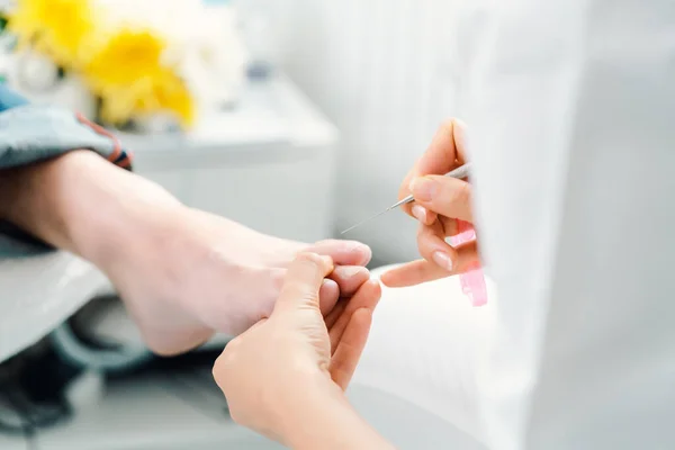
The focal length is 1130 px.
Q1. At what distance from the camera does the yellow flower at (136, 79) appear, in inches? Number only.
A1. 46.0

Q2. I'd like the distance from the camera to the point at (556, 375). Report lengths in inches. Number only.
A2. 19.6

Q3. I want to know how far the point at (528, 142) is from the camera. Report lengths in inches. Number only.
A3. 19.0

